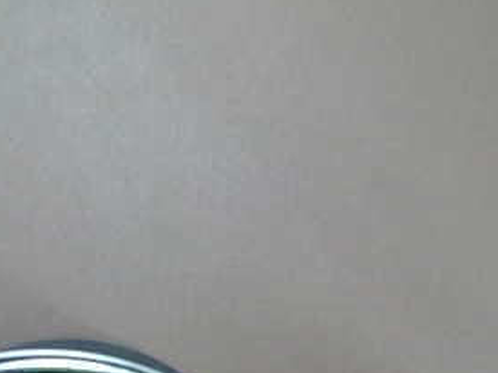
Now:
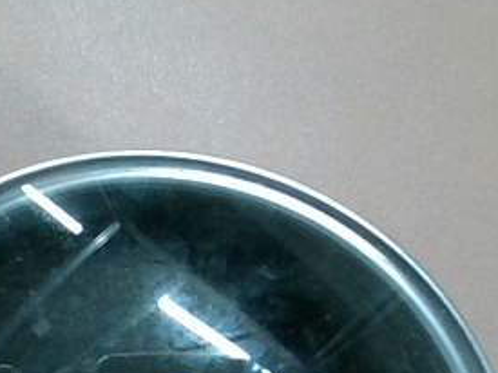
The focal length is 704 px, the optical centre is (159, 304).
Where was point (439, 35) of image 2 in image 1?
[308, 160]
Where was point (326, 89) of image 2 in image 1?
[215, 214]
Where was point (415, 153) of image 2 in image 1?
[296, 263]
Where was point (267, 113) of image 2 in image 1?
[165, 239]
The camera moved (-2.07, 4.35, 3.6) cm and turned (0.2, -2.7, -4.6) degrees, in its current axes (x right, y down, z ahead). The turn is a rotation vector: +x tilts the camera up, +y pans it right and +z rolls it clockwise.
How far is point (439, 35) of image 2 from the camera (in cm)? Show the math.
In image 1: (308, 160)
Lens distortion: small
Corrected for the turn = (308, 160) rotated by (-0.2, 2.7, 4.6) degrees = (354, 175)
Disparity in y = 175 - 35 = 140 px
Pixels from centre = 175 - 304 = -129 px
Depth = (focal length * move down - pixels from centre * move ahead) / disparity = (704 * 4.35 - (-129) * 3.6) / 140 = (3062.4 - (-464.4)) / 140 = 3526.8 / 140 = 25.2 cm
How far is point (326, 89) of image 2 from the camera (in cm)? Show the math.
In image 1: (215, 214)
Lens distortion: small
Corrected for the turn = (215, 214) rotated by (-0.2, 2.7, 4.6) degrees = (255, 222)
Disparity in y = 222 - 89 = 133 px
Pixels from centre = 222 - 304 = -82 px
Depth = (focal length * move down - pixels from centre * move ahead) / disparity = (704 * 4.35 - (-82) * 3.6) / 133 = (3062.4 - (-295.2)) / 133 = 3357.6 / 133 = 25.2 cm
